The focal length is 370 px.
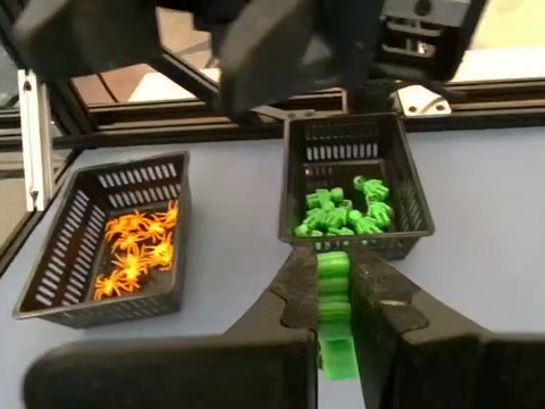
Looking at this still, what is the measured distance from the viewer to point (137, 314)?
11.30 inches

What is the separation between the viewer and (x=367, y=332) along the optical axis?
3.08 inches

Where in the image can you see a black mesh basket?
(355,195)

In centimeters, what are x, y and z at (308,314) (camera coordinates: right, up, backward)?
(0.6, -1.9, -6.5)

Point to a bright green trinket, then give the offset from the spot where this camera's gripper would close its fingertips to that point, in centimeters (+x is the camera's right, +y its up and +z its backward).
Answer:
(333, 324), offset (-0.2, -1.2, 1.7)

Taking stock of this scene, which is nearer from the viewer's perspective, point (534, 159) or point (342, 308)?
point (342, 308)

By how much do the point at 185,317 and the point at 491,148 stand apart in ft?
1.12

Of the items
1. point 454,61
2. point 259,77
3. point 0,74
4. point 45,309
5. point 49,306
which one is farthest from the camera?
point 0,74

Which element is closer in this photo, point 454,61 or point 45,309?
point 454,61

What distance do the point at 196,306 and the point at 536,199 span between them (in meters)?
0.32

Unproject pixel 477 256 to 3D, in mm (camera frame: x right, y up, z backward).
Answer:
(168, -42, -293)

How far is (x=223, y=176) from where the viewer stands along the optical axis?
406 mm

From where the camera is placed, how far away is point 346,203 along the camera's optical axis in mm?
339

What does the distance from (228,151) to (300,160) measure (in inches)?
3.86

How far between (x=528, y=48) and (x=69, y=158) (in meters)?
0.62

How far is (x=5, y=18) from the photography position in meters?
0.37

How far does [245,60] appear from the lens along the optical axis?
80mm

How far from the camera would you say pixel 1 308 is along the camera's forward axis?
330mm

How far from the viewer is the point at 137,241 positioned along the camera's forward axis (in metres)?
0.35
